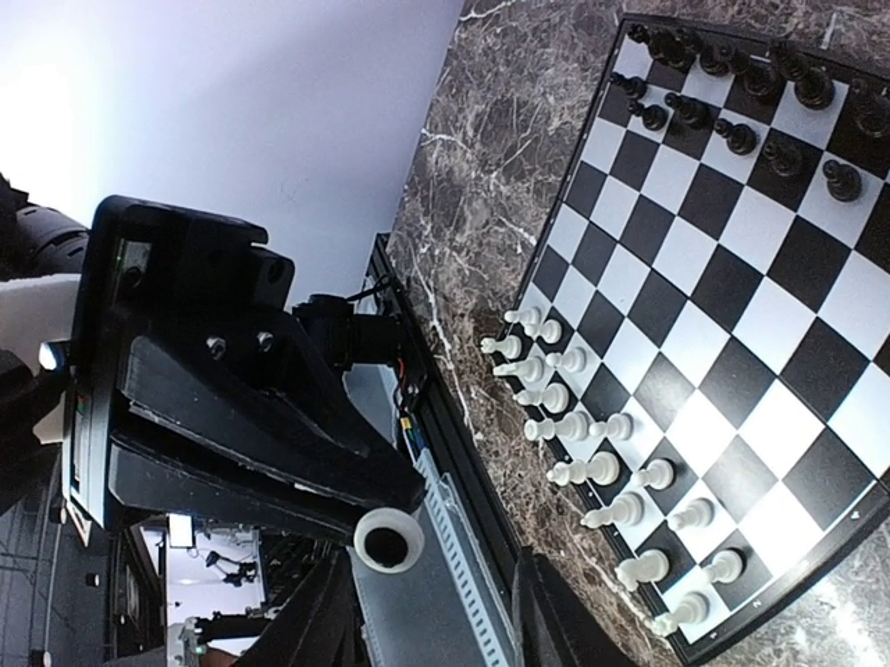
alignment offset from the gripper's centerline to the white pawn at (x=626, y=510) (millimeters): 104 to the right / 99 down
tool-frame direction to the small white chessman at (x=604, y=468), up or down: down
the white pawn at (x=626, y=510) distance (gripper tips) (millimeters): 179
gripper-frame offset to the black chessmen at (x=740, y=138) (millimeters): 141 to the right / 93 up / 136 forward
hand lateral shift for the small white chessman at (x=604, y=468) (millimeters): 96 to the right
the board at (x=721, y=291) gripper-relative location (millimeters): 137 to the right / 21 up / 126 forward
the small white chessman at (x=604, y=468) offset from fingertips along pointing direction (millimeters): 131
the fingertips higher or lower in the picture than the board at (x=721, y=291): lower
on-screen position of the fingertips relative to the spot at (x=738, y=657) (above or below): above
